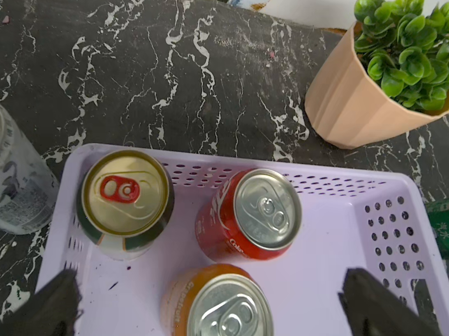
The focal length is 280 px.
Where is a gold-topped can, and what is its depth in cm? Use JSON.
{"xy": [126, 193], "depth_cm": 18.0}
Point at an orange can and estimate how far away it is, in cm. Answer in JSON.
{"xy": [217, 322], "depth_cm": 16.5}
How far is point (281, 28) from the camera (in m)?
0.47
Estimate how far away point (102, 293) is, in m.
0.25
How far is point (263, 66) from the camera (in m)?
0.42
